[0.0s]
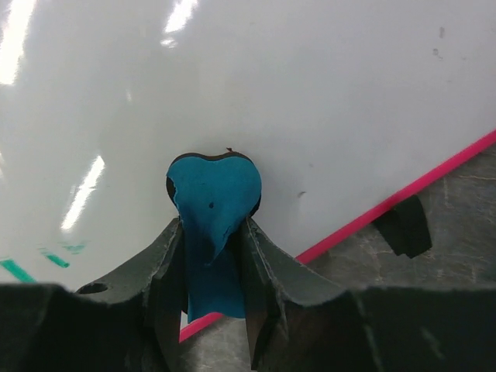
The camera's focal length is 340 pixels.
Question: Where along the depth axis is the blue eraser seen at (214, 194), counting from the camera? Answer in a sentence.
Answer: Relative to the camera, the blue eraser seen at (214, 194) sits at a depth of 5.1 inches.

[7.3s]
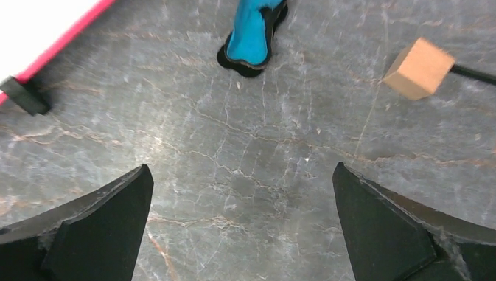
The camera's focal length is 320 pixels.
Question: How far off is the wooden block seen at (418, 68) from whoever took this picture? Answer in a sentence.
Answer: From where the picture was taken, the wooden block seen at (418, 68) is about 8.7 inches away.

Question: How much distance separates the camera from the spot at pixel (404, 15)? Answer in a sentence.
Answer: The distance between the lens and the spot at pixel (404, 15) is 9.9 inches.

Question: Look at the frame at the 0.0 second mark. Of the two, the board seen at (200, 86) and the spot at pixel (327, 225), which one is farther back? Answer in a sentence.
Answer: Depth comparison of the board seen at (200, 86) and the spot at pixel (327, 225): the farther is the spot at pixel (327, 225).

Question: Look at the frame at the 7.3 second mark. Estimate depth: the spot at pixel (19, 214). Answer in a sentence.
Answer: The spot at pixel (19, 214) lies at roughly 10.1 inches from the camera.

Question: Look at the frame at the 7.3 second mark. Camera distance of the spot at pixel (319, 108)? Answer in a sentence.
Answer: The spot at pixel (319, 108) sits 9.9 inches from the camera.

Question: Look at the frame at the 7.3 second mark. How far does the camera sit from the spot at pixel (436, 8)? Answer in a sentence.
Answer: The distance between the lens and the spot at pixel (436, 8) is 9.9 inches.

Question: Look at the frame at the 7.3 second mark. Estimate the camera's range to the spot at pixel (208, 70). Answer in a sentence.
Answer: Seen from the camera, the spot at pixel (208, 70) lies at a depth of 10.1 inches.

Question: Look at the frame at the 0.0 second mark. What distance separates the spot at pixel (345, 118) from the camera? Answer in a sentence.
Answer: The spot at pixel (345, 118) has a depth from the camera of 6.3 inches.

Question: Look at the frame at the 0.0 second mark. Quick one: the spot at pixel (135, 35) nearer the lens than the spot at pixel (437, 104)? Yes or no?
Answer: yes

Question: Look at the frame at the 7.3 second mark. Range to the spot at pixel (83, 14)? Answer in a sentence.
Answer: The z-distance from the camera to the spot at pixel (83, 14) is 9.2 inches.

